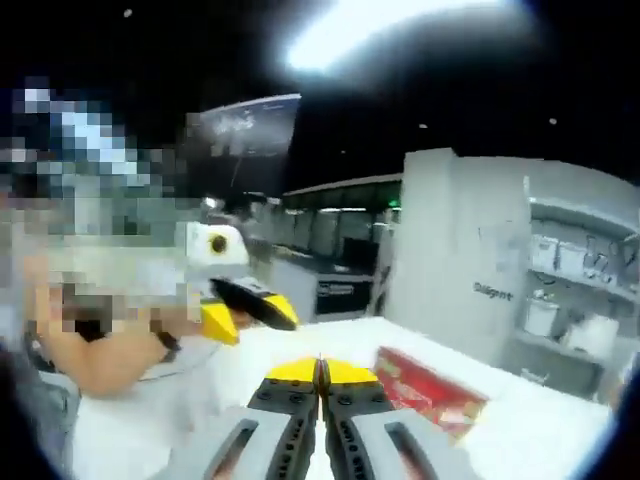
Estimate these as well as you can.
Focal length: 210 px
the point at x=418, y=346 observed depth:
764 millimeters
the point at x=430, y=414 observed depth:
250 millimeters
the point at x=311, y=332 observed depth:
778 millimeters
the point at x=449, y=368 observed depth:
581 millimeters
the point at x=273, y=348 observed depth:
602 millimeters
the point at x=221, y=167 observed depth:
552 millimeters
